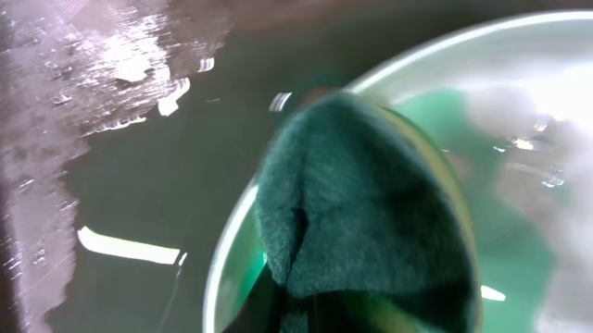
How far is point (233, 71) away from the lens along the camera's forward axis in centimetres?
8.7

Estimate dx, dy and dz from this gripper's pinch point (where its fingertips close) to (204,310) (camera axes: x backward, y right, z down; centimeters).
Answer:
(-1.6, -3.4, 1.9)

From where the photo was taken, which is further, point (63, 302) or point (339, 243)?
point (63, 302)

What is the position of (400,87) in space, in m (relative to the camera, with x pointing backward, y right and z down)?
(-0.085, 0.029, -0.023)

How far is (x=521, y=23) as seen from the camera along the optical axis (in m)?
0.081

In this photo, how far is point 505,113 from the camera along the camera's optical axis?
0.291 ft

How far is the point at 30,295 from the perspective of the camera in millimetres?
106

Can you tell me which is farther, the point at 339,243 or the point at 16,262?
the point at 16,262

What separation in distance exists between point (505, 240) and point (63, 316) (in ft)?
0.525

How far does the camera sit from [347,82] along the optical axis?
0.285ft

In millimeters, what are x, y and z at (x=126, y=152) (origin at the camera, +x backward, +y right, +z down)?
(-93, -53, -5)

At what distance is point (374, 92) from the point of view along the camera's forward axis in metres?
0.085

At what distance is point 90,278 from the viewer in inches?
4.14

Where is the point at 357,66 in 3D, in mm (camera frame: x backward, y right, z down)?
(-86, 17, -29)

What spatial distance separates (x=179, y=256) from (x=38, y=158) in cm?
5.3

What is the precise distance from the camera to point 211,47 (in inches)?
3.36

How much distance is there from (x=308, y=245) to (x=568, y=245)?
0.096 metres

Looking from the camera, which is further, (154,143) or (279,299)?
(154,143)

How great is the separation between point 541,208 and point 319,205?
0.261ft

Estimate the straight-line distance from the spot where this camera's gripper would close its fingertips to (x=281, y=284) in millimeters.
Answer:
26

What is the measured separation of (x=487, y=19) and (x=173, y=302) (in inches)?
5.40

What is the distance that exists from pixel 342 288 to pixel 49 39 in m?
0.103

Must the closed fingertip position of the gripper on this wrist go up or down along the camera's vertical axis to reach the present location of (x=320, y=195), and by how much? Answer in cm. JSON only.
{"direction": "up", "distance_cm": 2.7}

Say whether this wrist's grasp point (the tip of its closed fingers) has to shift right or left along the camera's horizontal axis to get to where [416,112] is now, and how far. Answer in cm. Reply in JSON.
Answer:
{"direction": "right", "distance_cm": 3.6}

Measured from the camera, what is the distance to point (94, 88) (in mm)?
87
